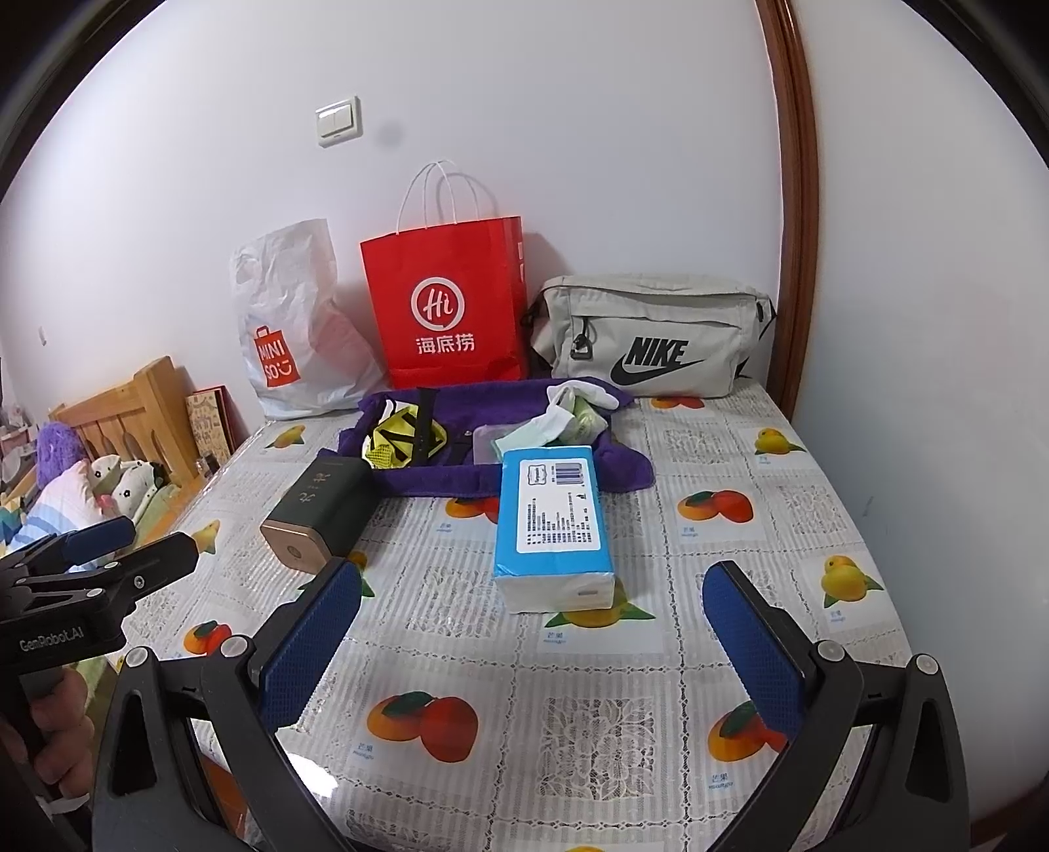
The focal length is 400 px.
Judging by eye, the blue tissue pack is 30 centimetres from the camera.
The real-world width of the blue tissue pack is close to 9 centimetres.
The camera's distance to the grey Nike bag comes out to 55 centimetres.
